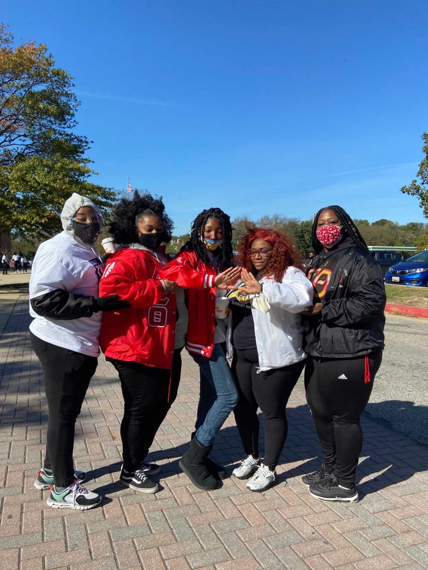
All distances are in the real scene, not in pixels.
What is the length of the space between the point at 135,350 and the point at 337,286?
136 centimetres

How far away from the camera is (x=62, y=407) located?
2.74 meters

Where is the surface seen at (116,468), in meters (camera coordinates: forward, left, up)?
(3.38, 0.75, -1.43)

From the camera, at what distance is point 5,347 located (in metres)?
7.55

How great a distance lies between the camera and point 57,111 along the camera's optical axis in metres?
19.4

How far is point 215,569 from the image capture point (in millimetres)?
2281

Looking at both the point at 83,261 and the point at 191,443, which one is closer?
the point at 83,261

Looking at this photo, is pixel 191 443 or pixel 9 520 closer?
pixel 9 520

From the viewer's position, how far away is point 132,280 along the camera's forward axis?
2.76 meters

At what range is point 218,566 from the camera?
2.30m

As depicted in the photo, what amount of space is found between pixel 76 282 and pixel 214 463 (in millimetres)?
1756

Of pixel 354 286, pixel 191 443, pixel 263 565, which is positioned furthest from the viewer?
pixel 191 443

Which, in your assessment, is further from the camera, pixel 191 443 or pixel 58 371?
pixel 191 443

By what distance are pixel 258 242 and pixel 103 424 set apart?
97.5 inches

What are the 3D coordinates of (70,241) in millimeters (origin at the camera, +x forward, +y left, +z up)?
(2727, 897, 273)

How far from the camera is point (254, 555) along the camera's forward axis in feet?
7.88

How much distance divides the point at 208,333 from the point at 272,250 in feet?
2.38

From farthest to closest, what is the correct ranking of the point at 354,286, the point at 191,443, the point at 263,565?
the point at 191,443 > the point at 354,286 > the point at 263,565

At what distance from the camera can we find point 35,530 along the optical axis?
8.40 feet

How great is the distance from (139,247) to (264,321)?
0.98 meters

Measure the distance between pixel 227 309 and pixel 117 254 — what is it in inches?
34.3

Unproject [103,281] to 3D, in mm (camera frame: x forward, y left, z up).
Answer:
(2705, 686, 19)

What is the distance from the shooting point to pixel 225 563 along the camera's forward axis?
233 centimetres
